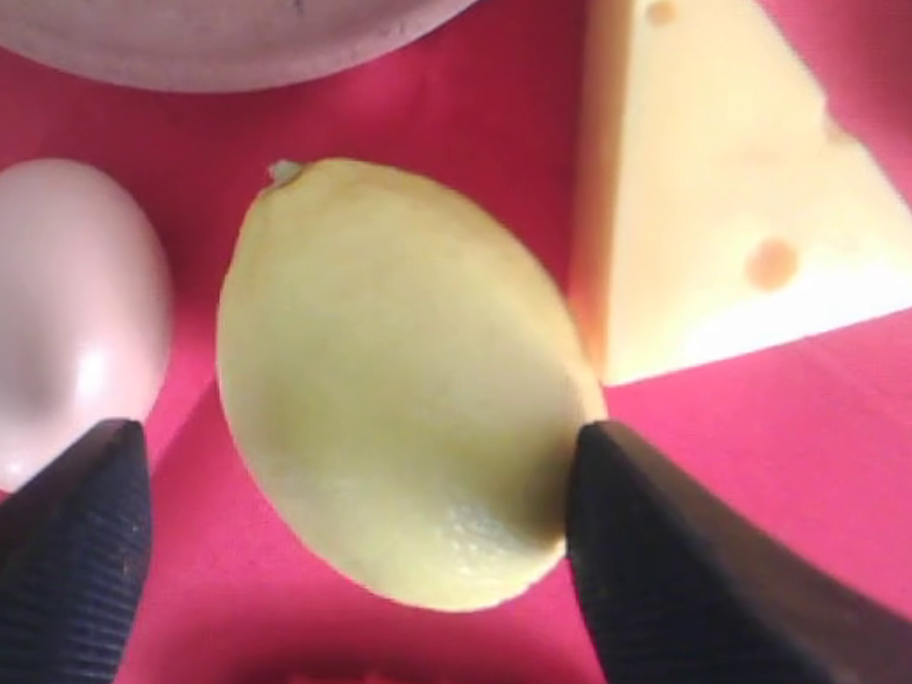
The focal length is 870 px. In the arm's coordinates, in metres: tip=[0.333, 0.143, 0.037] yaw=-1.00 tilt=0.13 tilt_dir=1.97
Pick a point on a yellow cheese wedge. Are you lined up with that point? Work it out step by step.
Yellow cheese wedge: pixel (742, 229)
Where the gripper would land: (366, 484)
Error right in the image ≈ 0.050 m
Error up in the image ≈ 0.034 m
Image right, in the arm's axes = (cos(yaw), sin(yaw)) = (cos(-1.00), sin(-1.00)) = (0.540, -0.841)
Image up, in the arm's axes = (-sin(yaw), cos(yaw)) = (0.841, 0.540)
Move = error right × image right + error up × image up = 0.050 × (0.540, -0.841) + 0.034 × (0.841, 0.540) = (0.056, -0.024) m
New position = tip + move = (0.333, 0.143) + (0.056, -0.024) = (0.389, 0.119) m
Length of the move = √(0.056² + (-0.024)²) = 0.061 m
Lined up (within 0.02 m)? 0.061 ≥ 0.02, so no
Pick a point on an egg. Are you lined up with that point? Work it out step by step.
Egg: pixel (43, 291)
Where the gripper would land: (366, 484)
Error right in the image ≈ -0.052 m
Error up in the image ≈ 0.018 m
Image right, in the arm's axes = (cos(yaw), sin(yaw)) = (cos(-1.00), sin(-1.00)) = (0.540, -0.841)
Image up, in the arm's axes = (-sin(yaw), cos(yaw)) = (0.841, 0.540)
Move = error right × image right + error up × image up = -0.052 × (0.540, -0.841) + 0.018 × (0.841, 0.540) = (-0.013, 0.053) m
New position = tip + move = (0.333, 0.143) + (-0.013, 0.053) = (0.320, 0.196) m
Length of the move = √((-0.013)² + 0.053²) = 0.055 m
Lined up (within 0.02 m)? 0.055 ≥ 0.02, so no
